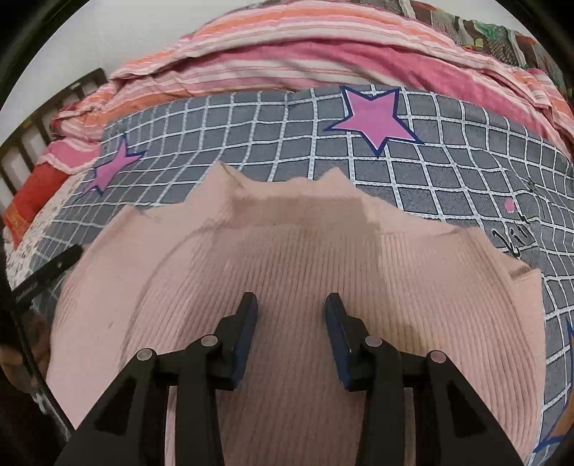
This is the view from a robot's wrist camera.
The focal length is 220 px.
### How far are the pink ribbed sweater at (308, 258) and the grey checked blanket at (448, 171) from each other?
200 millimetres.

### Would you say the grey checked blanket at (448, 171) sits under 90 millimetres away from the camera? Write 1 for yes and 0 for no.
0

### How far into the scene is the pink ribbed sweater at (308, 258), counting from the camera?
137 millimetres.

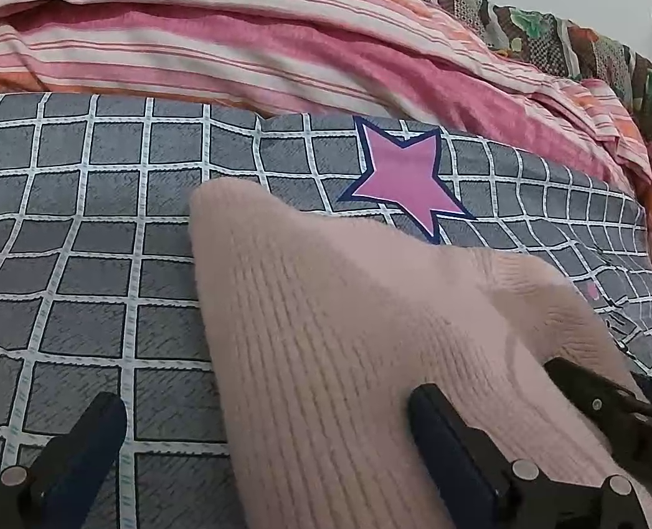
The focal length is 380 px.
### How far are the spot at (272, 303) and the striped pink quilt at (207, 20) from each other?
254 millimetres.

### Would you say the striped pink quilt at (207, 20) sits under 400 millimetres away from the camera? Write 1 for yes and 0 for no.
1

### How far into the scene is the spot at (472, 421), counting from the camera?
111 millimetres.

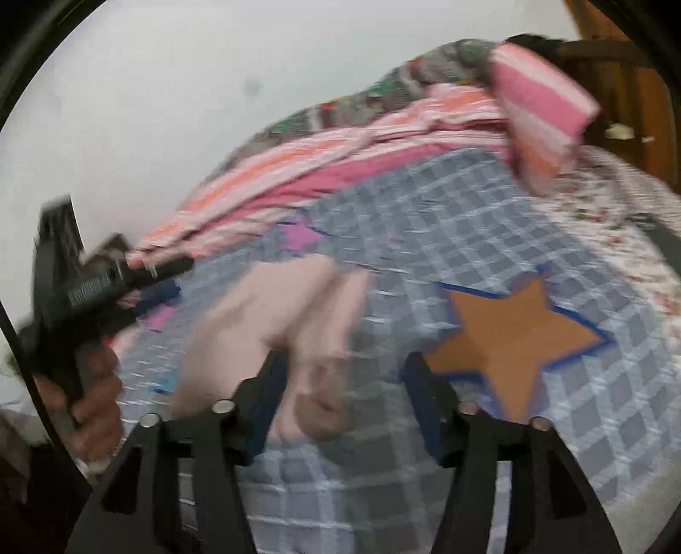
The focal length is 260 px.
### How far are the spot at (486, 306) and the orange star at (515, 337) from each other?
47 millimetres.

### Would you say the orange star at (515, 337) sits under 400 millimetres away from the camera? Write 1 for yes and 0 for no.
1

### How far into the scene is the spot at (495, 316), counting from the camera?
207 millimetres.

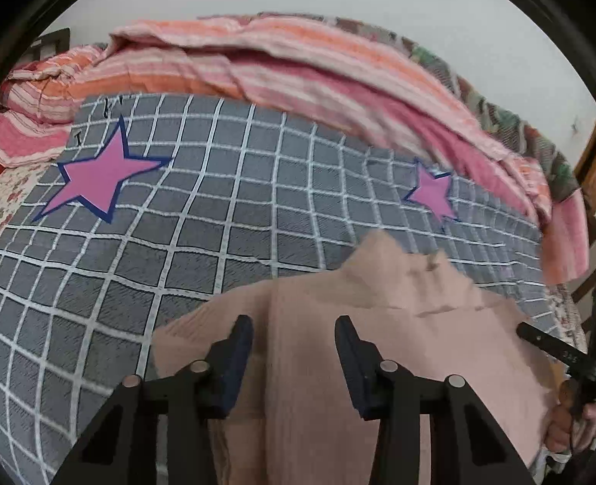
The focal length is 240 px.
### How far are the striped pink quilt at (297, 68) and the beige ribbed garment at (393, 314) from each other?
324 millimetres.

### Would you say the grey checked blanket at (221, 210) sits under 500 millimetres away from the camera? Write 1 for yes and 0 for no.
1

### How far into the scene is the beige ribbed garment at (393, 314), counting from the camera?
154 millimetres.

